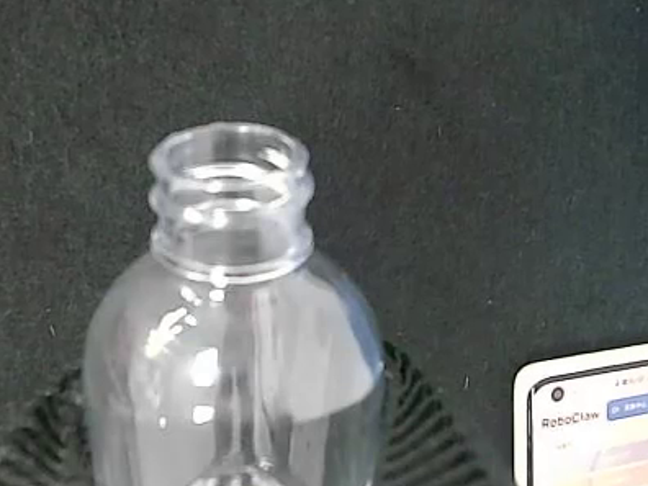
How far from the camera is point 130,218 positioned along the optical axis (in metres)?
0.202

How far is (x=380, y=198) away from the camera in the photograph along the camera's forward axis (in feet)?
0.734

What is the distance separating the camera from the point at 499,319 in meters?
0.240

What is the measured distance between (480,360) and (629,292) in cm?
5.8

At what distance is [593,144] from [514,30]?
45 mm

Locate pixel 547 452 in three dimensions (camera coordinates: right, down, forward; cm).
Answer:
(7.4, 6.9, 24.9)

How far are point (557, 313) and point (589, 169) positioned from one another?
47 mm

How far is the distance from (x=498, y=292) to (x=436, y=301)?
2.2cm

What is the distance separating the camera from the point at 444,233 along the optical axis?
0.231 meters

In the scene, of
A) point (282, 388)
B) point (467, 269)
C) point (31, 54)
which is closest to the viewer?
point (282, 388)

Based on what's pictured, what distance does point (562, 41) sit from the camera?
23.9 centimetres

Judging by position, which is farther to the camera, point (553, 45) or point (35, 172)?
point (553, 45)

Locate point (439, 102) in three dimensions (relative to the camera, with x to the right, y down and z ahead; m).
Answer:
(0.034, -0.042, 0.227)

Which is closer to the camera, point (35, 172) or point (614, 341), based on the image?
point (35, 172)

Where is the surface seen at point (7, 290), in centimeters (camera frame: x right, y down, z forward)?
(-8.4, 1.3, 19.3)

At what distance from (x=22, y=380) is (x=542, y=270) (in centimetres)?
16.1

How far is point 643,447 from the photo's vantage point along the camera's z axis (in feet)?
0.857

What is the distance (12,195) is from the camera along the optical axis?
19.2 cm

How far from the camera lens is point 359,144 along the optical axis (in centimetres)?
22.0

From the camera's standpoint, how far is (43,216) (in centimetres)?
19.5

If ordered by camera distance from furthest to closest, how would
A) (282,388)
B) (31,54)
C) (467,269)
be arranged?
1. (467,269)
2. (31,54)
3. (282,388)

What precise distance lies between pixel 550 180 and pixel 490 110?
3.1cm
